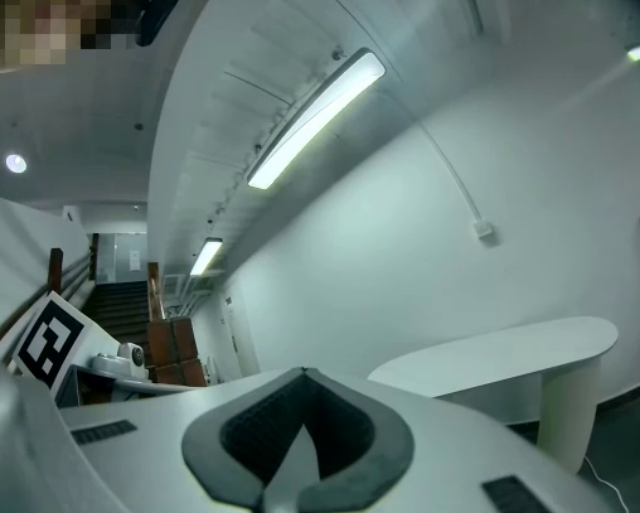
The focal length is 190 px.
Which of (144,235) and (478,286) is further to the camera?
(144,235)

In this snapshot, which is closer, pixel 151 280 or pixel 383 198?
pixel 383 198

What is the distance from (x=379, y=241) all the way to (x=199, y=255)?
2.077 metres

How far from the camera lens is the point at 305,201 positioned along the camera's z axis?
1.877 metres

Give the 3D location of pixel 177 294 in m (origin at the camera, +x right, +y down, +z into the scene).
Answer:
(-3.011, 0.737, 3.368)

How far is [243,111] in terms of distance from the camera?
1.153 meters

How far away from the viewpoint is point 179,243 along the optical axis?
231.1 cm

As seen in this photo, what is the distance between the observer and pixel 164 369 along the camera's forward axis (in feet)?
1.526

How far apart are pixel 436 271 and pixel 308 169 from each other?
4.889 ft

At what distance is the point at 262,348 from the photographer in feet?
7.950

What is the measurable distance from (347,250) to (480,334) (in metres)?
1.114

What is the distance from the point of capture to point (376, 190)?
4.560ft

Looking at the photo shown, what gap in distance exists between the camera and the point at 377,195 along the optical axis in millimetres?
1385

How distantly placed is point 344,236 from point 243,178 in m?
1.128

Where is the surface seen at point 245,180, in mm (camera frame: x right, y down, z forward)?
(-738, -768, 1788)

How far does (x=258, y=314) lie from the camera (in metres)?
2.463

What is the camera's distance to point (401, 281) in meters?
1.257

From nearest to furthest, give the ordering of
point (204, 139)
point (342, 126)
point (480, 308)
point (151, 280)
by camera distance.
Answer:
point (480, 308)
point (204, 139)
point (342, 126)
point (151, 280)

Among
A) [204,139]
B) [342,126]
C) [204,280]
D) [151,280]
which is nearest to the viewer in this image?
[204,139]

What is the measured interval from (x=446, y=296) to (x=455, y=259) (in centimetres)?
23.8

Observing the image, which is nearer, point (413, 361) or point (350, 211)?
point (413, 361)

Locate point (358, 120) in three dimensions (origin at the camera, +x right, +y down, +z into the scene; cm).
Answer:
(33.2, -116.8, 146.9)

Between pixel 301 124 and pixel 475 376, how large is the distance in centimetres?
153.3
